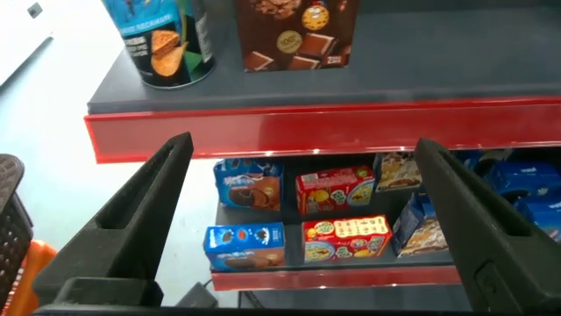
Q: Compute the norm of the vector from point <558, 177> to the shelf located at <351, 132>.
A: Around 51.5cm.
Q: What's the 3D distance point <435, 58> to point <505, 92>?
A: ~6.2cm
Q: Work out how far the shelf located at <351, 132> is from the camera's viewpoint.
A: I'd say 23.0cm.
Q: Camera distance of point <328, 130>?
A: Close to 23.0cm.
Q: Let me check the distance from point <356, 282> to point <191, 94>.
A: I get 48.0cm.
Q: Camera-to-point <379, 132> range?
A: 23.0cm.
